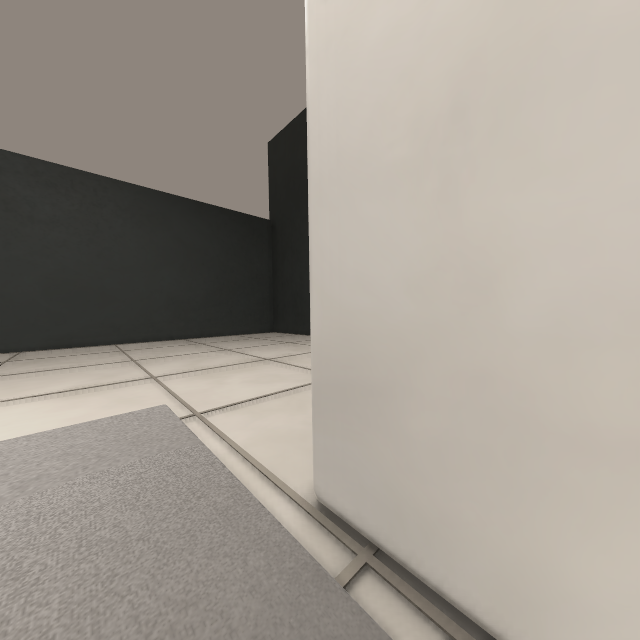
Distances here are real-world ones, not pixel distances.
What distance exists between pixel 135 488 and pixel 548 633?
0.51m

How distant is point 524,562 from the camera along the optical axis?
20.2 centimetres

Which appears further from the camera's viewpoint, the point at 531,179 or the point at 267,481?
the point at 267,481

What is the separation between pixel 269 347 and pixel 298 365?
2.632 feet

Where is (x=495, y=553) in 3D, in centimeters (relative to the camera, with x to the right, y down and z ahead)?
(14.6, 19.5, 21.6)

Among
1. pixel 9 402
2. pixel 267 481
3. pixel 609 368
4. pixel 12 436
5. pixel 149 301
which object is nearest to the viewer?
pixel 609 368

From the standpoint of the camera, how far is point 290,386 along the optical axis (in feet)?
3.35

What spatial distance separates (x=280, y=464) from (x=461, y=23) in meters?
0.63

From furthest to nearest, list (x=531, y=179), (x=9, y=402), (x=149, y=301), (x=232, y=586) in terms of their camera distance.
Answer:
(x=149, y=301), (x=9, y=402), (x=232, y=586), (x=531, y=179)

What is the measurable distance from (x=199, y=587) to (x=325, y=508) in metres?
0.18

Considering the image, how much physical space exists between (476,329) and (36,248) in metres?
3.21

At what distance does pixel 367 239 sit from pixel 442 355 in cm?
15.1

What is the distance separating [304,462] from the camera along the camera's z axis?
50.5 centimetres

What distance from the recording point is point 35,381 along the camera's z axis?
116.4cm

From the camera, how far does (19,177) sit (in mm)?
2081

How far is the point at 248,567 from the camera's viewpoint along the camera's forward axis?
281 millimetres

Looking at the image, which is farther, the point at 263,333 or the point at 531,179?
the point at 263,333

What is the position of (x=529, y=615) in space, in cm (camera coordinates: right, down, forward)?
(16.2, 22.9, 20.1)

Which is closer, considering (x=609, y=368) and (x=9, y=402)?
(x=609, y=368)

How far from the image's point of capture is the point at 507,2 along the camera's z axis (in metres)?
0.20

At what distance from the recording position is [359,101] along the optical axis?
11.87 inches

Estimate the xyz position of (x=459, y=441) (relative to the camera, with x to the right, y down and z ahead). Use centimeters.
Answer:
(12.6, 11.0, 23.4)

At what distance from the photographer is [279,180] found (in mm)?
3494
